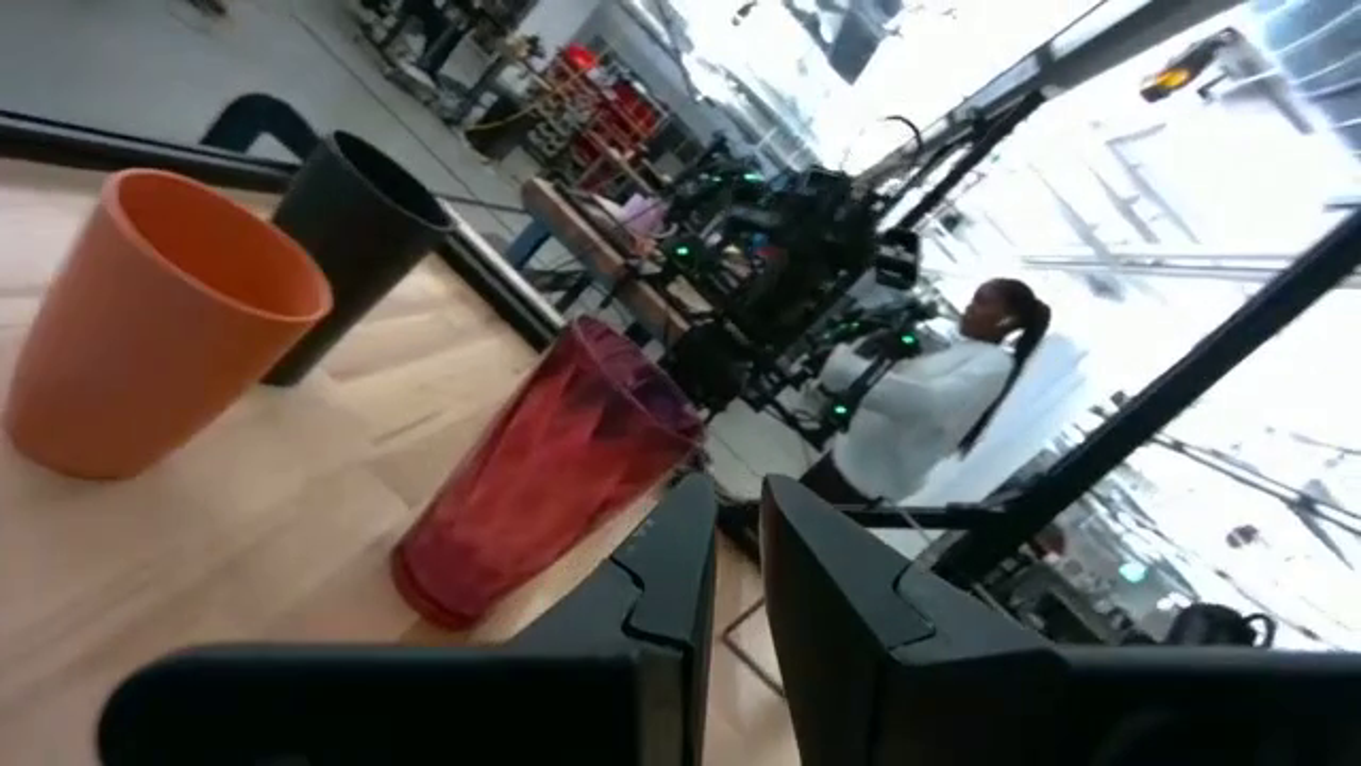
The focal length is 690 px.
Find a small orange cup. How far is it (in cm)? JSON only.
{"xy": [158, 320], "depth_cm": 22.2}
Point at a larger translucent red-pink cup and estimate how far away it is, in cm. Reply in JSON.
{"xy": [541, 479], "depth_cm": 30.9}
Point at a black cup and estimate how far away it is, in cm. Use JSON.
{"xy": [364, 235], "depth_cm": 34.4}
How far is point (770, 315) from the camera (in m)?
0.605
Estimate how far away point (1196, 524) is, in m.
4.359
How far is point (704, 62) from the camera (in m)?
5.054
